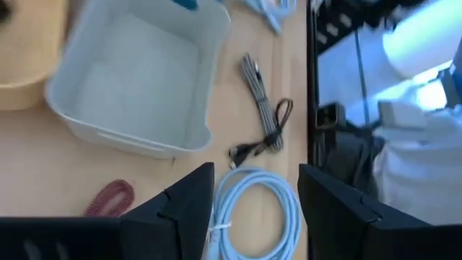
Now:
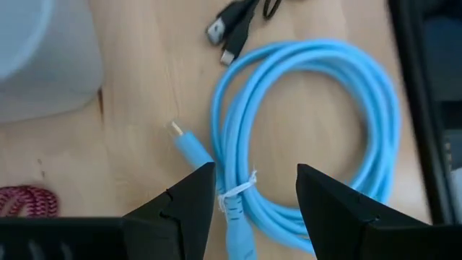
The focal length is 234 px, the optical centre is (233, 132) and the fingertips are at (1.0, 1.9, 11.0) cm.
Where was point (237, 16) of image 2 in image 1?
[243, 150]
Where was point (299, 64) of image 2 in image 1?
[263, 181]
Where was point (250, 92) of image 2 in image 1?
[240, 185]
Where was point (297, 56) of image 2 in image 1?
[263, 177]
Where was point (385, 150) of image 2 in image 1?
[290, 241]
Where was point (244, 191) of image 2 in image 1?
[224, 231]
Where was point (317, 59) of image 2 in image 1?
[271, 182]
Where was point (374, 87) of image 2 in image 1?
[292, 205]
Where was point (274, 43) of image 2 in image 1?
[255, 167]
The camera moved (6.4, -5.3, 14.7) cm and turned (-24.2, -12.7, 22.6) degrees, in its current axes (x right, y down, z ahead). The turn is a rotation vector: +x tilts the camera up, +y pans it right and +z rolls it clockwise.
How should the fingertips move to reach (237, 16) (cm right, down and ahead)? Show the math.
Same point in image 1: (243, 150)
Lens distortion: small
Corrected for the turn = (243, 150) rotated by (24.2, 12.7, -22.6) degrees = (284, 32)
Shift in x = 284 - 237 = 47 px
Pixels from centre = 284 - 233 = 51 px
Depth = (focal length · move right - pixels from centre · move ahead) / shift = (234 · 6.4 - 51 · 14.7) / 47 = (1497.6 - 749.7) / 47 = 747.9 / 47 = 15.9 cm
Right of the camera = (x - centre x) · depth / focal length = (237 - 233) · 15.9 / 234 = 0.3 cm
Down from the camera = (y - centre y) · depth / focal length = (16 - 132) · 15.9 / 234 = -7.9 cm
Offset = (right, down, depth) - fingertips = (0.3, -7.9, 15.9) - (1.0, 1.9, 11.0) = (-0.7, -9.8, 4.9) cm
Would the fingertips close on that exact spot? no
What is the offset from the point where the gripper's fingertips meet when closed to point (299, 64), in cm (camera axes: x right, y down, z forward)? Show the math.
Same point in image 1: (263, 181)
Lens distortion: small
Corrected for the turn = (263, 181) rotated by (24.2, 12.7, -22.6) degrees = (316, 55)
Shift in x = 316 - 299 = 17 px
Pixels from centre = 316 - 233 = 83 px
Depth = (focal length · move right - pixels from centre · move ahead) / shift = (234 · 6.4 - 83 · 14.7) / 17 = (1497.6 - 1220.1) / 17 = 277.5 / 17 = 16.3 cm
Right of the camera = (x - centre x) · depth / focal length = (299 - 233) · 16.3 / 234 = 4.6 cm
Down from the camera = (y - centre y) · depth / focal length = (64 - 132) · 16.3 / 234 = -4.7 cm
Offset = (right, down, depth) - fingertips = (4.6, -4.7, 16.3) - (1.0, 1.9, 11.0) = (3.6, -6.6, 5.3) cm
Would the fingertips close on that exact spot? no
